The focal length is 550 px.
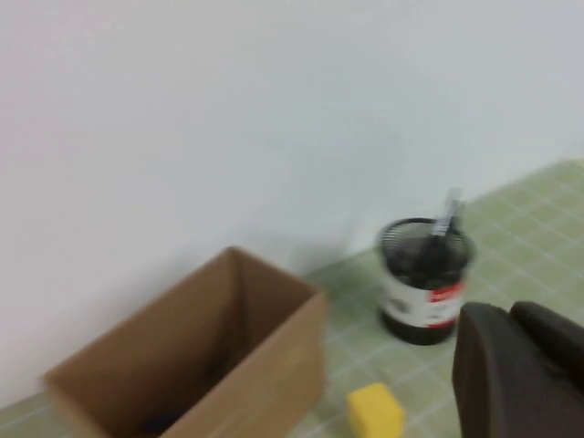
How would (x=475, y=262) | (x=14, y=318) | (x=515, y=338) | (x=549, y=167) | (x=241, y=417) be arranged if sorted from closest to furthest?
(x=515, y=338)
(x=241, y=417)
(x=14, y=318)
(x=475, y=262)
(x=549, y=167)

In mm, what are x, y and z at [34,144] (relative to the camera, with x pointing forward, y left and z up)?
(432, 197, 67)

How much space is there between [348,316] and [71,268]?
28.9 centimetres

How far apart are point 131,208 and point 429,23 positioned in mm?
351

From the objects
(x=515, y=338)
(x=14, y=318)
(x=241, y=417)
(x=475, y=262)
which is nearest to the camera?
(x=515, y=338)

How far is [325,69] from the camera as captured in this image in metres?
0.534

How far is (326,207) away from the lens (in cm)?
62.9

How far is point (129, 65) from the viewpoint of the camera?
0.437m

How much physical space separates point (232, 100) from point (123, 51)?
0.105m

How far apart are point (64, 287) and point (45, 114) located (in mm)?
166

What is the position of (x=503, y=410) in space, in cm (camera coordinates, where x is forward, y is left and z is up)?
(6.9, -2.7, -2.2)

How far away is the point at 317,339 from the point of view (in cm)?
47.1

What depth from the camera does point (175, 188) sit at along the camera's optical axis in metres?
0.515

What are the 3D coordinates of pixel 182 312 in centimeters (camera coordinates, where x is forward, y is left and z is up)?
(48.1, 9.3, -7.0)

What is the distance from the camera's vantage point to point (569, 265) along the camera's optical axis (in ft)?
2.146

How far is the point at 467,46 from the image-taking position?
61.6 cm

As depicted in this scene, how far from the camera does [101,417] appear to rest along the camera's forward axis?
0.459 meters

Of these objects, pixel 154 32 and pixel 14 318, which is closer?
pixel 154 32

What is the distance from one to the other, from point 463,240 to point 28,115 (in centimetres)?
39.4

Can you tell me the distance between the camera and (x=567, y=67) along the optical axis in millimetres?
727

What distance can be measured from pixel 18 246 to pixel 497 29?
542 millimetres

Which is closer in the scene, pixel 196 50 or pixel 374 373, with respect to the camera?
pixel 196 50

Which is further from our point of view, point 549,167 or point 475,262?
point 549,167
